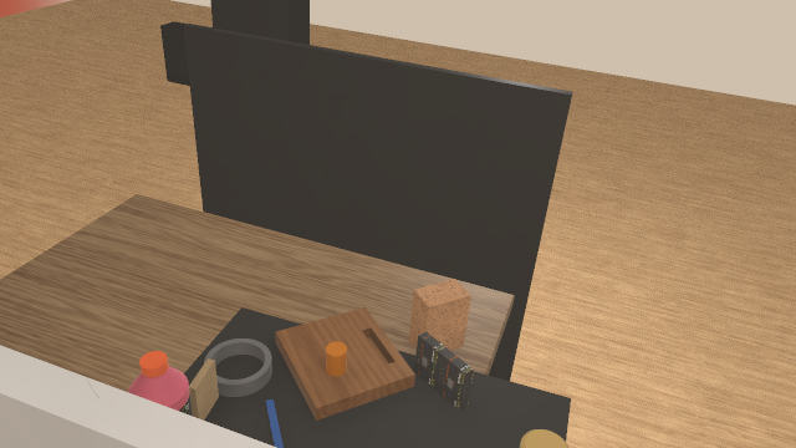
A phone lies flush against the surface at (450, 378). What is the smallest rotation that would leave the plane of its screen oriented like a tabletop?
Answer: 90°
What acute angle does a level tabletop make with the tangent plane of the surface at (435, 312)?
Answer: 89°
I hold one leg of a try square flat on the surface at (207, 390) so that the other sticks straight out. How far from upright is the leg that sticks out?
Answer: 90°
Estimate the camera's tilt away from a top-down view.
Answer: 59°
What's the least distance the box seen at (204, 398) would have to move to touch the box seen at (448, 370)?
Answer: 11.1 inches
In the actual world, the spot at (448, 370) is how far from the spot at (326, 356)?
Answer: 6.7 inches
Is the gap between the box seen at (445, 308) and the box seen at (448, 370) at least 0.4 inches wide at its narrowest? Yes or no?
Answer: yes
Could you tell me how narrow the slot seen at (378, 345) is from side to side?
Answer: 0.6 inches
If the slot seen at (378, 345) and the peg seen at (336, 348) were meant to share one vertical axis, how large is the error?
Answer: 3.1 inches
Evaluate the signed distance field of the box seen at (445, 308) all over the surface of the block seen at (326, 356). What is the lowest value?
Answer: 1.5 inches
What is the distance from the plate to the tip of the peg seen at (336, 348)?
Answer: 1.5 inches
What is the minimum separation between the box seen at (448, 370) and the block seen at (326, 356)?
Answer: 0.6 inches
